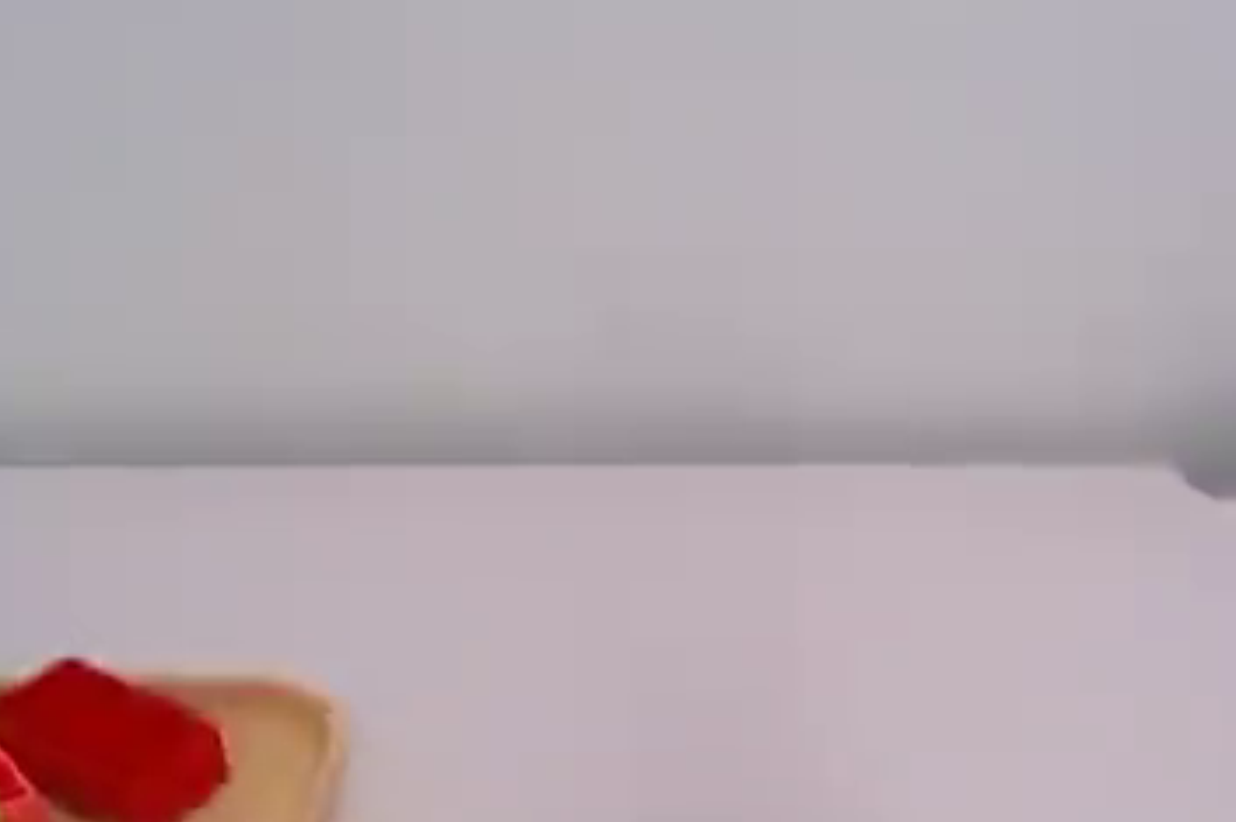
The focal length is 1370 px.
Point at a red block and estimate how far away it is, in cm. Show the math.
Pixel: (113, 750)
Opposite edges: (3, 694), (209, 797)
Span in pixels = sqrt((209 - 3)^2 + (797 - 694)^2) = 230 px
Actual span ≈ 6.8 cm
Distance = focal length * actual span / span in pixels = 1370 * 6.8 / 230 = 40.5 cm
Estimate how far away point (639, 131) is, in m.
0.526
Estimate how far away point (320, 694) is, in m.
0.414
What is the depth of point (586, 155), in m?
0.530
